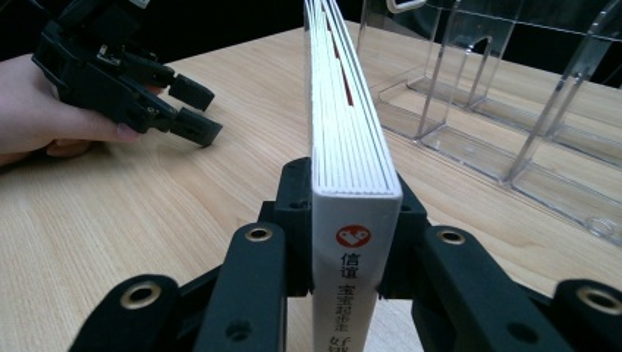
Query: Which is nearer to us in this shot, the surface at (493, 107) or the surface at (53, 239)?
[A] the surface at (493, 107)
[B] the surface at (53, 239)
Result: B
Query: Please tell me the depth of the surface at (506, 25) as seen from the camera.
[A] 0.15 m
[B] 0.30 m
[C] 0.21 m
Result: B
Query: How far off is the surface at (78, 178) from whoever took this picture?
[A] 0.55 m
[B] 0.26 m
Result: B
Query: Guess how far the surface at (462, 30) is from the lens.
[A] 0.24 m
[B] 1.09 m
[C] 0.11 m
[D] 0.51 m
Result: A
